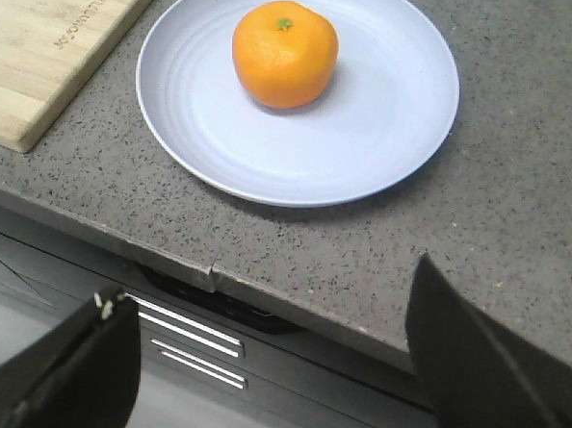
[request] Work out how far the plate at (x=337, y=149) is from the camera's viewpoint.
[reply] 33.5cm
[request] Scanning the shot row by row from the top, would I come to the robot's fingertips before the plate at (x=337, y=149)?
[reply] no
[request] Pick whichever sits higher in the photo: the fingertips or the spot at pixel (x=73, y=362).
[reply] the fingertips
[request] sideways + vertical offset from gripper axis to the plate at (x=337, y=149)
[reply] 5.0cm to the right and 2.3cm down
